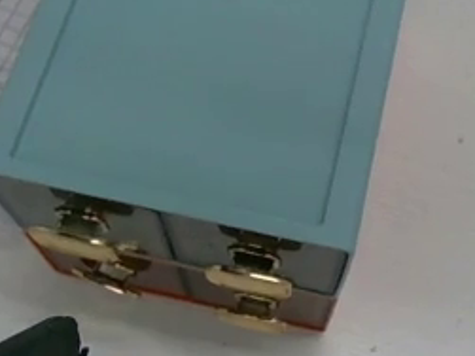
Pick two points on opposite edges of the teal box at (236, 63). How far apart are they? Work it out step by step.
Real span ~ 16.1 cm
Edge pixels: (34, 19), (385, 96)
Apparent span = sqrt((385 - 34)**2 + (96 - 19)**2) = 359 px
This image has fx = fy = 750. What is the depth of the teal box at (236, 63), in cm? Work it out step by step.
Depth = focal length * real span / apparent span = 750 * 16.1 / 359 = 33.6 cm
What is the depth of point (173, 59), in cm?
33.3
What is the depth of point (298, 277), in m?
0.350
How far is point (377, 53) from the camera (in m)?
0.338
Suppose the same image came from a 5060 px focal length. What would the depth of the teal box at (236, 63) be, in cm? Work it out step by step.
Depth = focal length * real span / apparent span = 5060 * 16.1 / 359 = 226.9 cm
